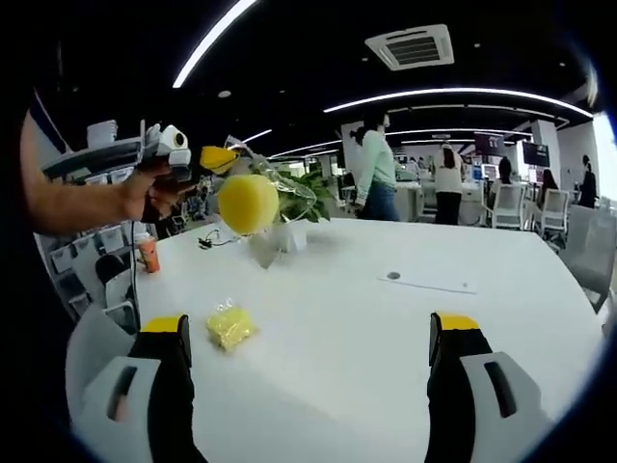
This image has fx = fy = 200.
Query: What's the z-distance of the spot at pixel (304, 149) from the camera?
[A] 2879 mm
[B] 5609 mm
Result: B
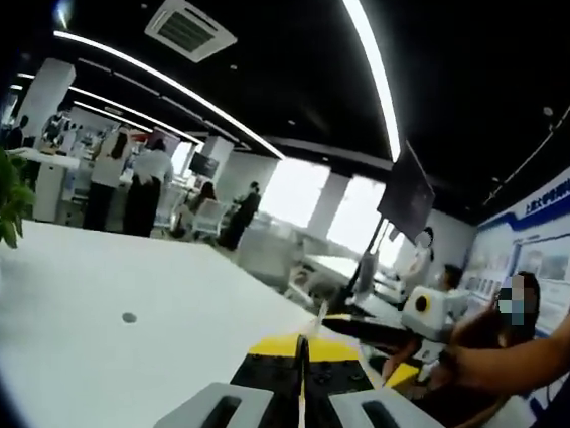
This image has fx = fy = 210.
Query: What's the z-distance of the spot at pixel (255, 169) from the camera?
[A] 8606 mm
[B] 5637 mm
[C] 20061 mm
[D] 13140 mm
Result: B
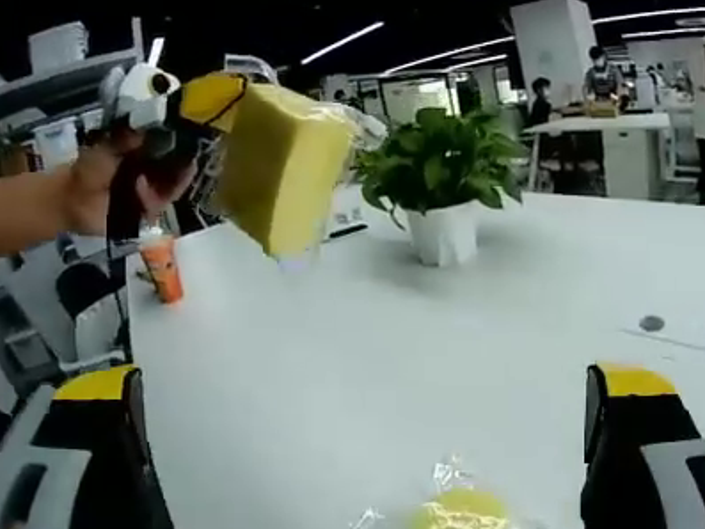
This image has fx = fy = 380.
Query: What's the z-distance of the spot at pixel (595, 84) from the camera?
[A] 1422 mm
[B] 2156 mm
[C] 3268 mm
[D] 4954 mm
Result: C
